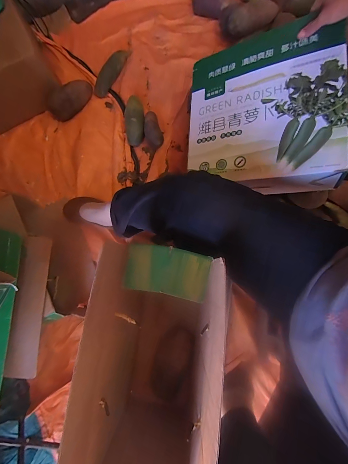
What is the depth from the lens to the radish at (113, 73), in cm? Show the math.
Opposite edges: (123, 50), (96, 96)
Physical size parallel to the image plane ≈ 18.9 cm
Size in the image = √((123 - 96)² + (96 - 50)²) = 53 px
Focal length ≈ 220 px
Distance = focal length × physical size / size in the image = 220 × 18.9 / 53 = 78.5 cm
